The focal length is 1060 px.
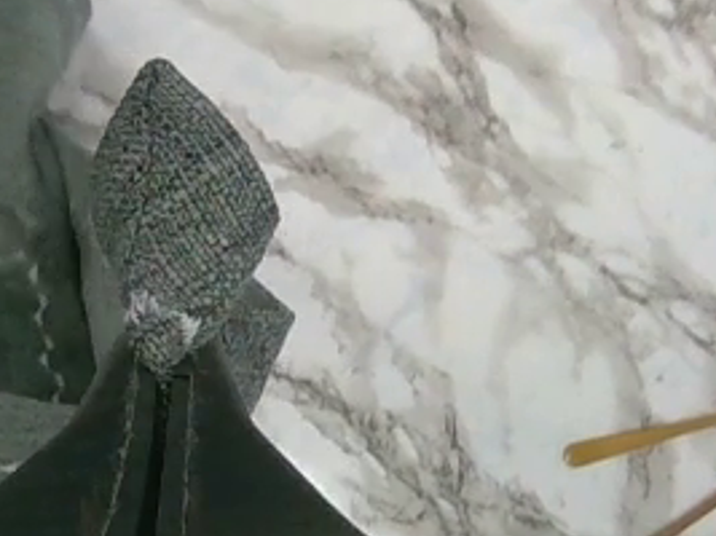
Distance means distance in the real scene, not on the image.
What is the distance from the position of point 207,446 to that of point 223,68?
41.5 centimetres

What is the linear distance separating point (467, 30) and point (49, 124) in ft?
0.733

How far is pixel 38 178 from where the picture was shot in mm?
410

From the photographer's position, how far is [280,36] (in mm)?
506

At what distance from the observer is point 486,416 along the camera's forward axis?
1.714ft

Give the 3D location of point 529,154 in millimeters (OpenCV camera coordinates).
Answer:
(84, -58, 541)

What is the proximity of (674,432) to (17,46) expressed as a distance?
368 millimetres

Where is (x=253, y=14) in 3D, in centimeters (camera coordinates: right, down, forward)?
(-5.1, -12.3, 50.3)

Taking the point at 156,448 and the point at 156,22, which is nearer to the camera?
the point at 156,448

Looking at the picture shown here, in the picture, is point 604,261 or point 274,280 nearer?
point 274,280

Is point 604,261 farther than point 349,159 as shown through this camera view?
Yes

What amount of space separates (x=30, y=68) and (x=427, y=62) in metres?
0.205

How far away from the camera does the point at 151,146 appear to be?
0.131 metres

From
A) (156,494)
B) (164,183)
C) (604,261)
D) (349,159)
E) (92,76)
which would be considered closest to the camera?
(156,494)

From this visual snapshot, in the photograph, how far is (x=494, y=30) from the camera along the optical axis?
1.777ft

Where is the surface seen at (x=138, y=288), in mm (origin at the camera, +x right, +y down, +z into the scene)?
(-27, 2, 128)

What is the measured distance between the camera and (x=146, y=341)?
0.129m

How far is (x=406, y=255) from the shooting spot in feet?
1.695

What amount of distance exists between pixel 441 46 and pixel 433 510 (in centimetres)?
22.6

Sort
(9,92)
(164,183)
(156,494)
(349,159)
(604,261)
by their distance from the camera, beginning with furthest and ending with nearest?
(604,261)
(349,159)
(9,92)
(164,183)
(156,494)

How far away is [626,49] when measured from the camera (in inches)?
22.18

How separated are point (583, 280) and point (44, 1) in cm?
29.4

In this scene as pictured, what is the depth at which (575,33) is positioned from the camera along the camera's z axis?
1.821 feet
